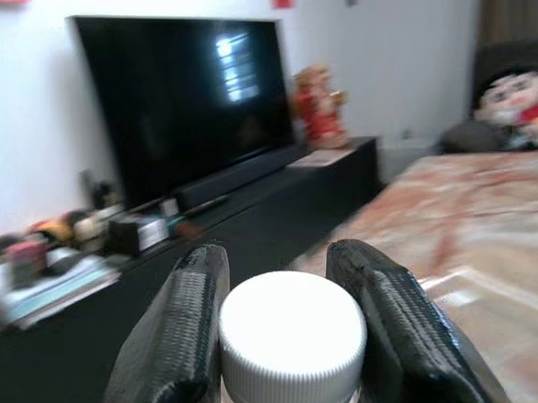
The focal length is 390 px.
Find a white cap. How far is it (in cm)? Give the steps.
Location: (294, 328)
Edge pixels: (222, 350), (363, 350)
Apparent size = 363 − 222 = 141 px
Physical size ≈ 2.5 cm
Distance from the camera = focal length × physical size / apparent size = 390 × 2.5 / 141 = 6.9 cm
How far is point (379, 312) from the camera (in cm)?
6.7
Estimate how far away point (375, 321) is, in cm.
6.8
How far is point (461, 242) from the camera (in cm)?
46.0
